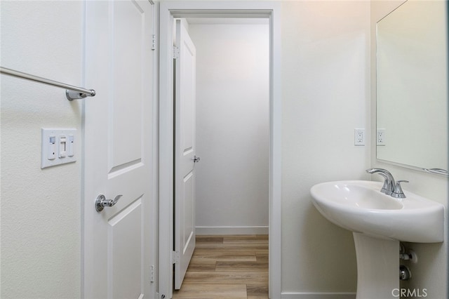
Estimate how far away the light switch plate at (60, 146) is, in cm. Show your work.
Edges: (58, 128), (58, 165)
Actual size: about 11.1 cm
Size in pixels = 165 - 128 = 37 px
Focal length: about 250 px
Distance from the camera = focal length * actual size / size in pixels = 250 * 11.1 / 37 = 75.0 cm
